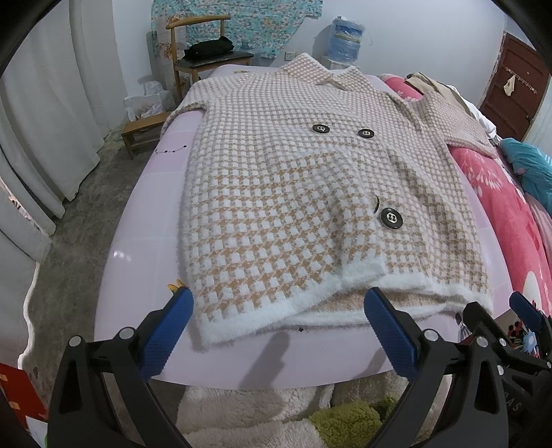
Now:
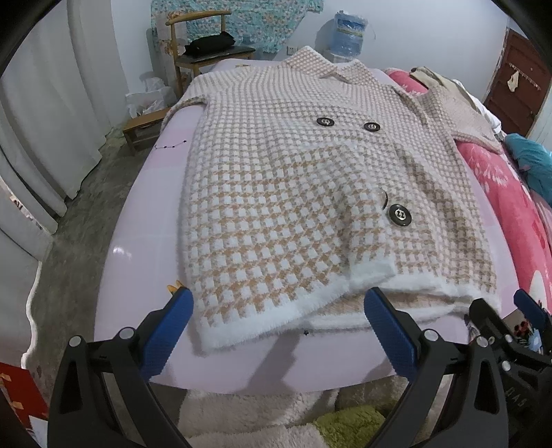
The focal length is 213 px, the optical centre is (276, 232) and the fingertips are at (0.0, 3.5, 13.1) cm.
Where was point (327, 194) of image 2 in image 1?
[321, 198]
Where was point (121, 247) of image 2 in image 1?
[122, 251]
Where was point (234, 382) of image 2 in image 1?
[231, 377]
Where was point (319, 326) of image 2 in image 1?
[313, 323]
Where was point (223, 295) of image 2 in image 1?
[222, 292]
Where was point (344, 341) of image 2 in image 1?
[338, 338]
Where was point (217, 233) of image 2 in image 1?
[216, 234]
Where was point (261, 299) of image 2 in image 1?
[258, 297]
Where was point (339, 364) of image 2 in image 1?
[333, 360]
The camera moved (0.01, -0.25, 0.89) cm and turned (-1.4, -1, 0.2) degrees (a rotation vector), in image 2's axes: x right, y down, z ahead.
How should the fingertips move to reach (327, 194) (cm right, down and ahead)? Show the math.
In image 1: (321, 198)
Lens distortion: small
Without the rotation = (321, 198) rotated by (1.4, 1, -0.2) degrees = (325, 192)
Parallax in x = 325 - 327 = -2 px, too small to triangulate
Depth ≈ 16.6 cm
Right of the camera = (x - centre x) · depth / focal length = (327 - 276) · 16.6 / 213 = 4.0 cm
Down from the camera = (y - centre y) · depth / focal length = (194 - 232) · 16.6 / 213 = -3.0 cm
Offset = (right, down, depth) - fingertips = (4.0, -3.0, 16.6) - (0.0, 3.5, 13.1) = (4.0, -6.5, 3.5) cm
Would closing now pinch that exact spot? no
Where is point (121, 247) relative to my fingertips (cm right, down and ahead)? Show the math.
In image 1: (122, 251)
Lens distortion: too large to triangulate
Depth ≈ 15.8 cm
Right of the camera ≈ -14.2 cm
Down from the camera ≈ 1.5 cm
Offset = (right, down, depth) - fingertips = (-14.2, 1.5, 15.8) - (0.0, 3.5, 13.1) = (-14.2, -2.0, 2.7) cm
Would closing now pinch that exact spot? no
